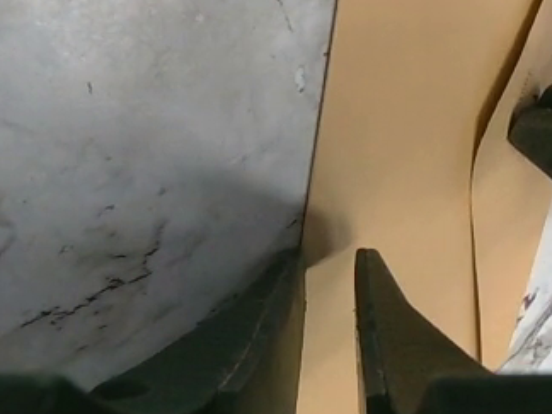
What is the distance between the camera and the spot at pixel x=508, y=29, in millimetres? 160 millimetres, roughly.
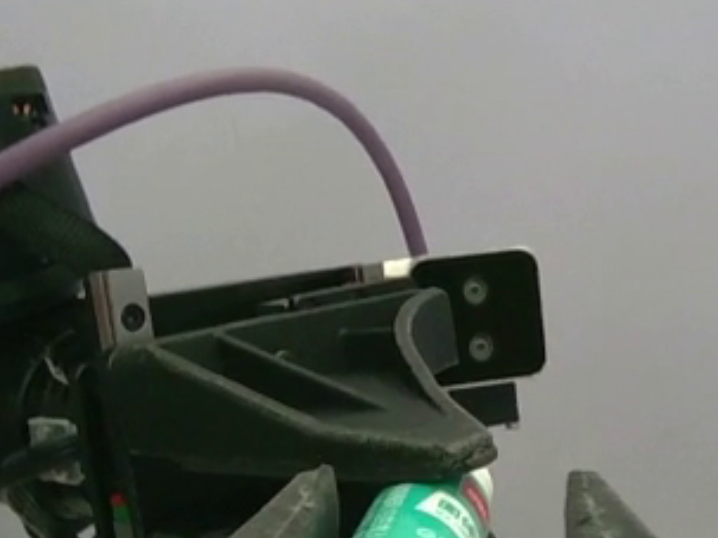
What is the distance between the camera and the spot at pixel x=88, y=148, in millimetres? 627 millimetres, roughly.
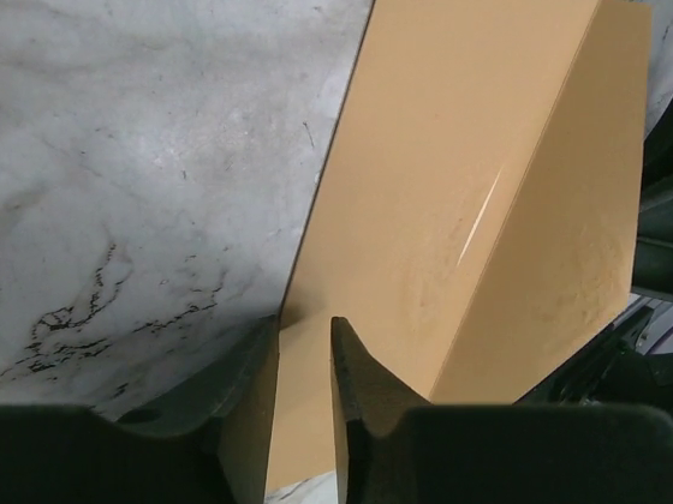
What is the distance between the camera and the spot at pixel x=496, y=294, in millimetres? 218 millimetres, roughly.
